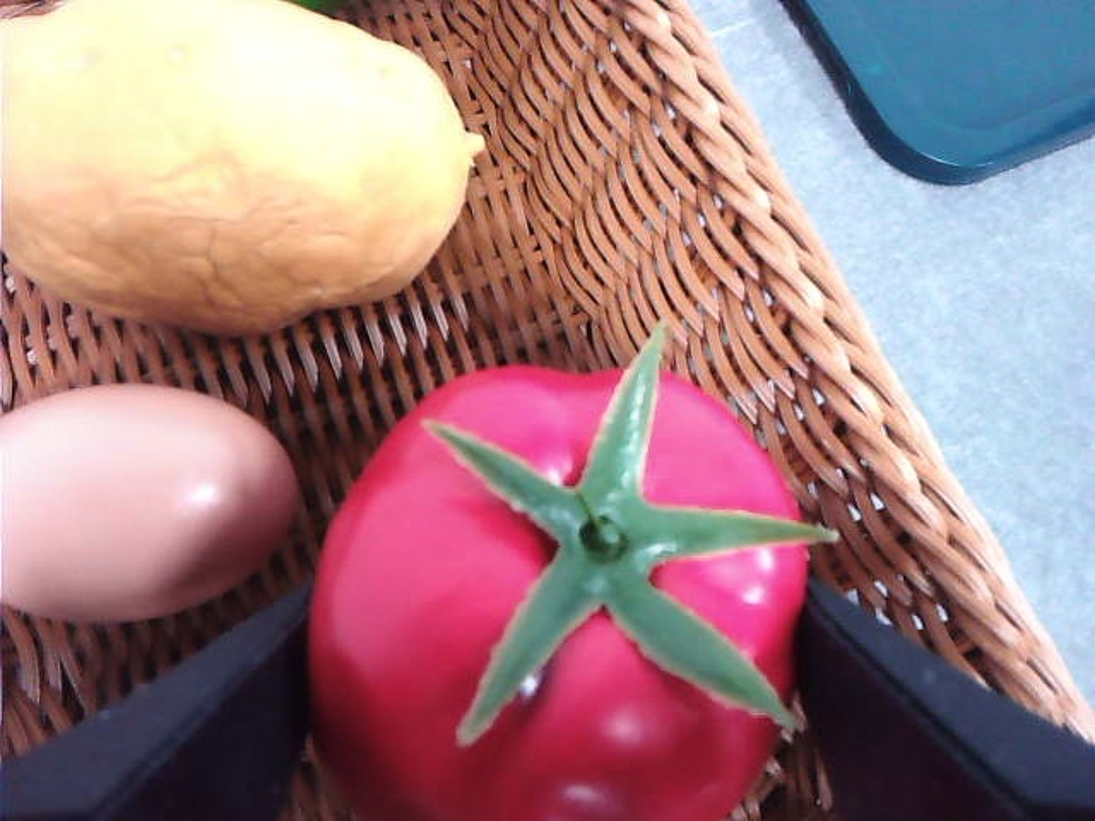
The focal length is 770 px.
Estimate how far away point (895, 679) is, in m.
0.088
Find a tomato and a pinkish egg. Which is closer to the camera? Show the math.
Tomato: at (565, 599), depth ≈ 9.2 cm
Pinkish egg: at (139, 496), depth ≈ 13.7 cm
Comparison: 9.2 < 13.7
Answer: tomato
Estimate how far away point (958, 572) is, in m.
0.122
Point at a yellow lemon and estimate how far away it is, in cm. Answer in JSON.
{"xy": [224, 154], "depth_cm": 13.5}
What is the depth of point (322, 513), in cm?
17.4
